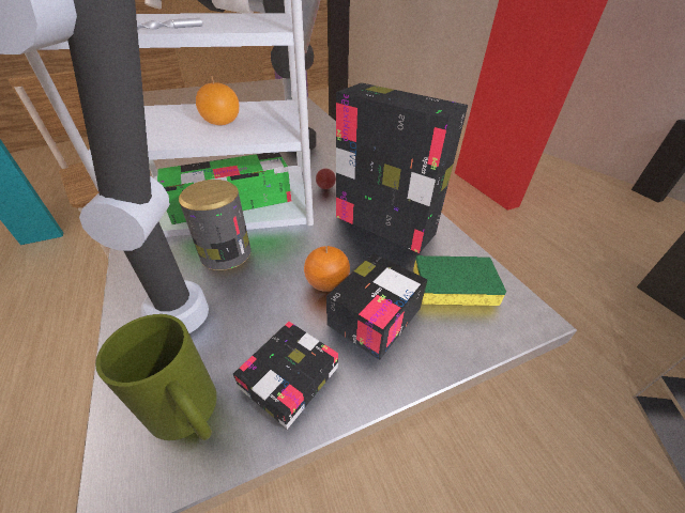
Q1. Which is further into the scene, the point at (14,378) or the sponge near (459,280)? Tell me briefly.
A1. Farther: the point at (14,378)

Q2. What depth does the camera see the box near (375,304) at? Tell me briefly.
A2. Maybe 366 millimeters.

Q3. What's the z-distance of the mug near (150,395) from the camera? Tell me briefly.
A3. 257 millimeters.

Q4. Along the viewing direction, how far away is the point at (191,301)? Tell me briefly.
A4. The camera is 391 millimeters from the point at (191,301).

